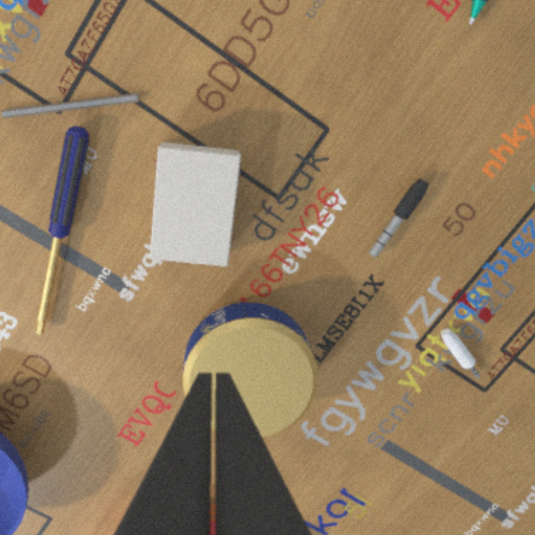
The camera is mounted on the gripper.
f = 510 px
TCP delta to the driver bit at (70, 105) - left by 0.08 meters, up by 0.06 meters, forward by 0.20 meters
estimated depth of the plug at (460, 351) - 0.34 meters
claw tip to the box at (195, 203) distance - 0.17 meters
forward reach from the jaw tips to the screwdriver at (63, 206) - 0.19 meters
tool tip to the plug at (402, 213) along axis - 0.20 meters
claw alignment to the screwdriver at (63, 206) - left by 0.09 meters, up by 0.00 meters
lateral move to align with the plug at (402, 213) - right by 0.12 meters
